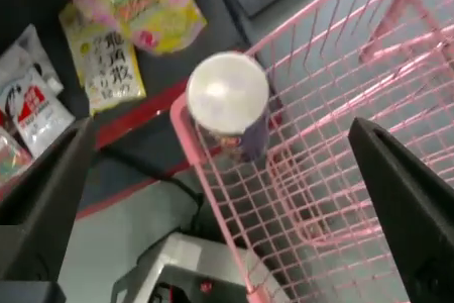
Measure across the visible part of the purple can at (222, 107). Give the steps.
Actual size ≈ 6.6 cm
Opposite edges: (188, 107), (266, 107)
Size in pixels = 266 - 188 = 78 px
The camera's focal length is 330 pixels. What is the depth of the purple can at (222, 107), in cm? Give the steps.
Distance from the camera = focal length · actual size / size in pixels = 330 · 6.6 / 78 = 27.9 cm
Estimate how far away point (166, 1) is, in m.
0.527
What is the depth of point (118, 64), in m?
0.659
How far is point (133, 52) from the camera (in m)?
0.661
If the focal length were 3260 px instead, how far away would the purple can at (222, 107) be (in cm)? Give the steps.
Distance from the camera = focal length · actual size / size in pixels = 3260 · 6.6 / 78 = 275.8 cm
